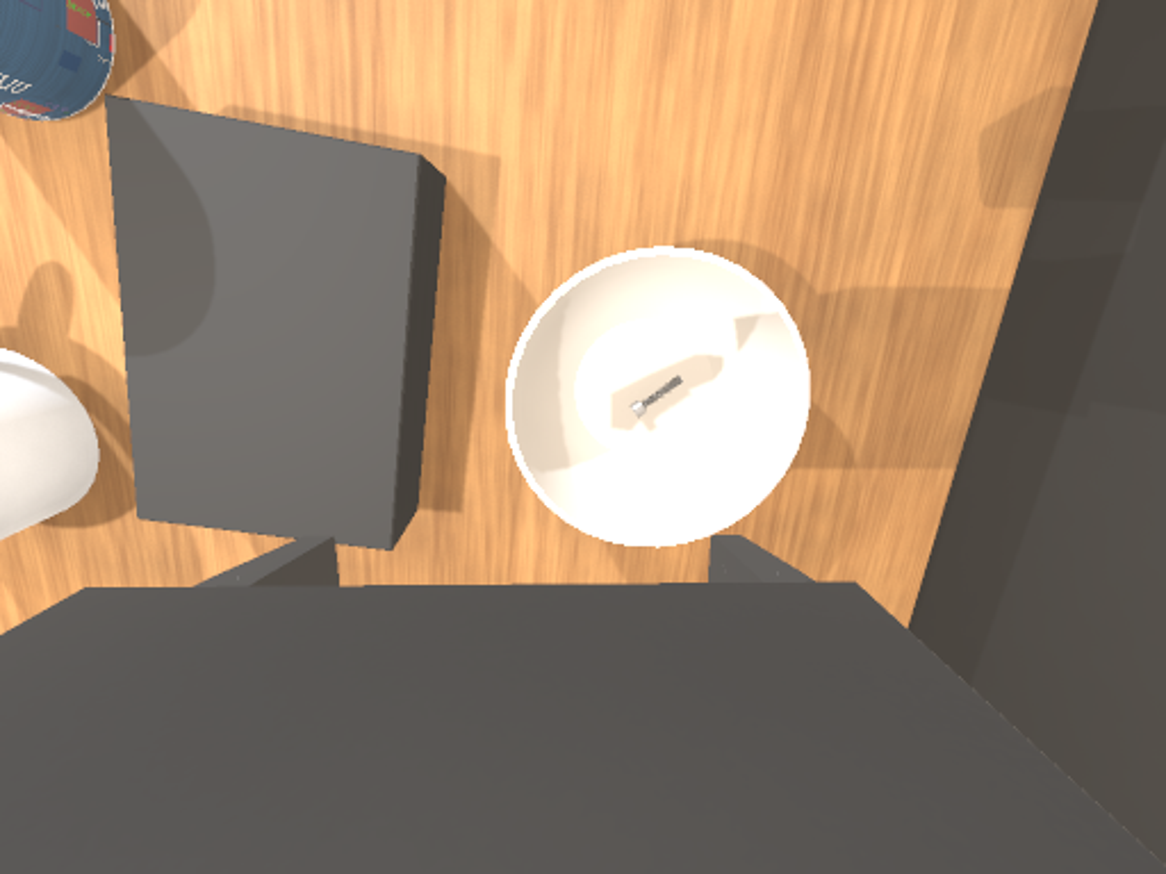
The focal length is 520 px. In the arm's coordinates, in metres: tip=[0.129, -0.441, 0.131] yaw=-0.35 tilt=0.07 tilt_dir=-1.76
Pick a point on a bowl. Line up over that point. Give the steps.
Bowl: at (684, 433)
Where the gripper would land: (541, 429)
Gap right in the image: about 0.073 m
Gap up in the image: about -0.007 m
Image right, in the arm's axes = (cos(yaw), sin(yaw)) = (cos(-0.35), sin(-0.35)) = (0.939, -0.343)
Image up, in the arm's axes = (-sin(yaw), cos(yaw)) = (0.343, 0.939)
Move = gap right * image right + gap up * image up = 0.073 * (0.939, -0.343) + (-0.007) * (0.343, 0.939) = (0.066, -0.032) m
Goal = tip + move = (0.129, -0.441) + (0.066, -0.032) = (0.195, -0.473) m
Distance to move = sqrt(0.066^2 + (-0.032)^2) = 0.073 m
Lined up already (within 0.02 m)? 0.073 >= 0.02, so no
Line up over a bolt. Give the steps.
Bolt: at (654, 397)
Where the gripper would land: (541, 429)
Gap right in the image: about 0.055 m
Gap up in the image: about 0.013 m
Image right, in the arm's axes = (cos(yaw), sin(yaw)) = (cos(-0.35), sin(-0.35)) = (0.939, -0.343)
Image up, in the arm's axes = (-sin(yaw), cos(yaw)) = (0.343, 0.939)
Move = gap right * image right + gap up * image up = 0.055 * (0.939, -0.343) + 0.013 * (0.343, 0.939) = (0.056, -0.007) m
Goal = tip + move = (0.129, -0.441) + (0.056, -0.007) = (0.185, -0.448) m
Distance to move = sqrt(0.056^2 + (-0.007)^2) = 0.056 m
Lined up already (within 0.02 m)? 0.056 >= 0.02, so no
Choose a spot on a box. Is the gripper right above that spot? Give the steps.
Box: at (274, 322)
Where the gripper would land: (541, 429)
Gap right in the image: about -0.102 m
Gap up in the image: about 0.050 m
Image right, in the arm's axes = (cos(yaw), sin(yaw)) = (cos(-0.35), sin(-0.35)) = (0.939, -0.343)
Image up, in the arm's axes = (-sin(yaw), cos(yaw)) = (0.343, 0.939)
Move = gap right * image right + gap up * image up = -0.102 * (0.939, -0.343) + 0.050 * (0.343, 0.939) = (-0.079, 0.082) m
Goal = tip + move = (0.129, -0.441) + (-0.079, 0.082) = (0.050, -0.359) m
Distance to move = sqrt((-0.079)^2 + 0.082^2) = 0.114 m
Lined up (within 0.02 m)? 0.114 >= 0.02, so no
